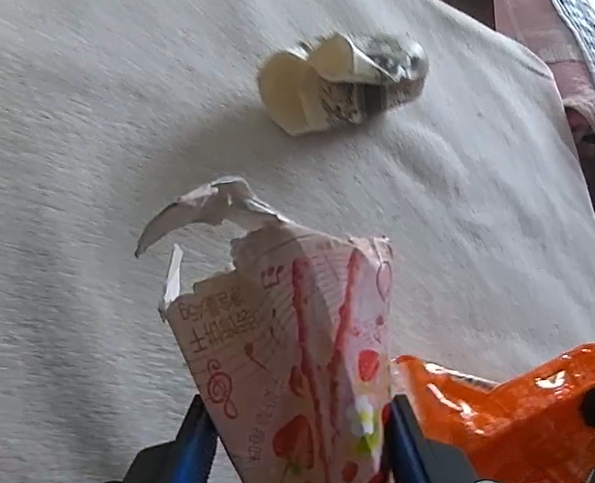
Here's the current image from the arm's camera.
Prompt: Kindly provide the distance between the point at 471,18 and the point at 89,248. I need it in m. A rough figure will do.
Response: 0.41 m

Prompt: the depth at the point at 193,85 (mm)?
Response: 217 mm

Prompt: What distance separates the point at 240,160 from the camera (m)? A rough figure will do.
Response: 0.21 m

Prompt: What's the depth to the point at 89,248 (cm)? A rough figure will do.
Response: 16 cm

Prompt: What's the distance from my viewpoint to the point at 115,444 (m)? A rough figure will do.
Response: 0.14 m

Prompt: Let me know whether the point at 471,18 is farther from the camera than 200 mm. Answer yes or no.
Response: yes

